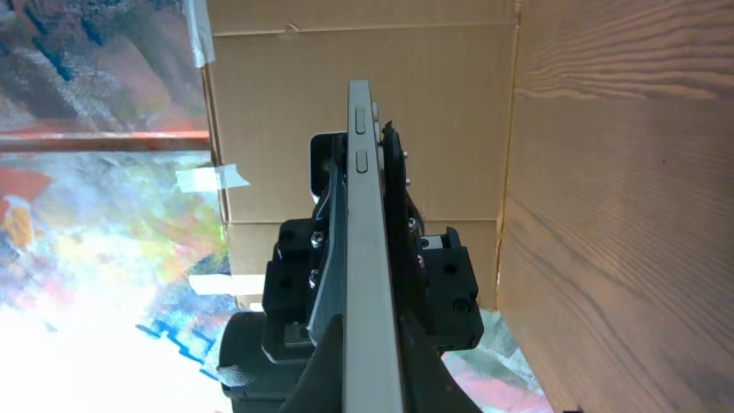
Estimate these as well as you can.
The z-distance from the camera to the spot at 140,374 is 966 mm.
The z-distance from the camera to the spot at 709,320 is 277 mm.
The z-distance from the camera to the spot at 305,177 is 780 mm.
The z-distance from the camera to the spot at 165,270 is 872 mm.
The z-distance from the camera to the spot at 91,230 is 853 mm.
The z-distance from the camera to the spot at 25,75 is 759 mm.
